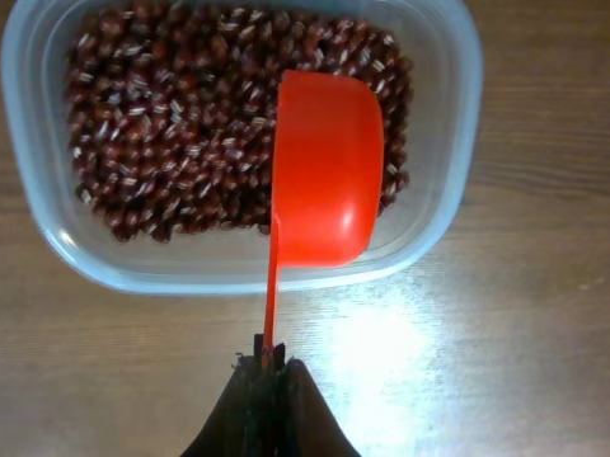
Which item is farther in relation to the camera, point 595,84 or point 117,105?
point 595,84

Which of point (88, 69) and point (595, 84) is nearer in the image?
point (88, 69)

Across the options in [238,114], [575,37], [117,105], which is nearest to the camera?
[117,105]

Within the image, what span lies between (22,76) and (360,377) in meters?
0.26

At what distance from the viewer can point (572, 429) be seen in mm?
347

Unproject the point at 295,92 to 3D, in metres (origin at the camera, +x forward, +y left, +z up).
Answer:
(0.104, 0.003, 0.034)

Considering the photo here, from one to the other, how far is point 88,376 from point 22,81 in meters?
0.20

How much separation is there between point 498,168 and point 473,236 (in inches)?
1.72

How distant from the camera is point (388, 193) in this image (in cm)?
18.5

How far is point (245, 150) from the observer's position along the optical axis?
0.18 meters

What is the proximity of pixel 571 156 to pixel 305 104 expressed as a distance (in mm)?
218

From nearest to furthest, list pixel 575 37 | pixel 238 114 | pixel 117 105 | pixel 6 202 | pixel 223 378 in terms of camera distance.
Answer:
pixel 117 105 < pixel 238 114 < pixel 6 202 < pixel 575 37 < pixel 223 378

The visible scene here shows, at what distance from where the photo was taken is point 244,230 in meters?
0.19

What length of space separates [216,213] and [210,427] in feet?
0.42

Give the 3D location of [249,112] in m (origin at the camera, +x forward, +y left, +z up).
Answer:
(0.170, 0.023, 0.048)

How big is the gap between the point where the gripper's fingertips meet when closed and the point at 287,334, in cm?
17.3

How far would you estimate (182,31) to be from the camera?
0.14 metres

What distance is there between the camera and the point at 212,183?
17.9cm

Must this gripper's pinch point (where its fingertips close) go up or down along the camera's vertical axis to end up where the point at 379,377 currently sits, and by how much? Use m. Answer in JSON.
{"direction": "down", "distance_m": 0.069}

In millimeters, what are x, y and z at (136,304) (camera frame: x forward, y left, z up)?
(238, 100, -45)

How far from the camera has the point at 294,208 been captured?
0.10 metres

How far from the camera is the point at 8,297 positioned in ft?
0.73

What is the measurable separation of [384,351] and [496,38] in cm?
19.8

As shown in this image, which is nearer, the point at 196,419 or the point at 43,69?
the point at 43,69

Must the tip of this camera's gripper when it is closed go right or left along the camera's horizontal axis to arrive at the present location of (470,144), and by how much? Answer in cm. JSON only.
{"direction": "right", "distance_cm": 6.8}

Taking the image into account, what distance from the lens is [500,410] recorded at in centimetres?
32.4

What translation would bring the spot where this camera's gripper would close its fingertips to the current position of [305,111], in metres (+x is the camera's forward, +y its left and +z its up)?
(0.007, -0.006, 0.064)
